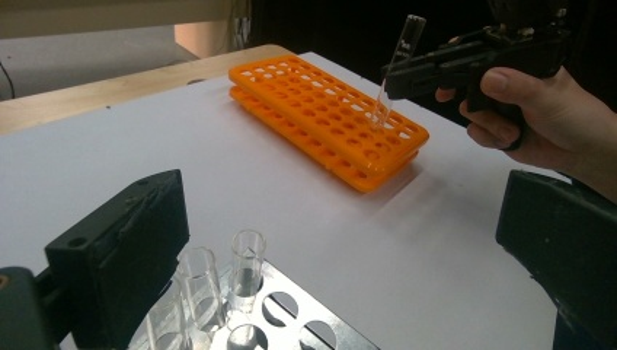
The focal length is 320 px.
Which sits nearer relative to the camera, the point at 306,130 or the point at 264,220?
the point at 264,220

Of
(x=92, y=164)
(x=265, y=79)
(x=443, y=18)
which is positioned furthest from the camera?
(x=443, y=18)

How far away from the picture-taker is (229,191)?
0.315 meters

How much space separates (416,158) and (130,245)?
402 millimetres

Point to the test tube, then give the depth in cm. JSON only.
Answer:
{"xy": [396, 66], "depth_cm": 26.5}

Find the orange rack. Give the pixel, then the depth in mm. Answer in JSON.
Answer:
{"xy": [328, 121], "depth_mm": 355}

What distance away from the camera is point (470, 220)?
1.134 ft

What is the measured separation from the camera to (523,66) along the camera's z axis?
0.238m

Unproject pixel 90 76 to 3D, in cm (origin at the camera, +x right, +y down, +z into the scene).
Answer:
(-115.4, -52.3, 166.3)

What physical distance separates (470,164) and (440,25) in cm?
73.7

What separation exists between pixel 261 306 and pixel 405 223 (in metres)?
0.208

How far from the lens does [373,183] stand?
332 millimetres

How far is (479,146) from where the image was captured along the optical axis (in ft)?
1.556

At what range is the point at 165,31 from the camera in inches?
90.70

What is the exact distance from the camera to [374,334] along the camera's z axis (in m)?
0.233

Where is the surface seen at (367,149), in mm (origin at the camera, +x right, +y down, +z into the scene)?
(61, -27, 329)

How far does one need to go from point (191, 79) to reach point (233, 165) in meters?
0.241

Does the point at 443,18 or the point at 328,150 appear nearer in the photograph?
the point at 328,150

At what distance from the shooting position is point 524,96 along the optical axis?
241mm
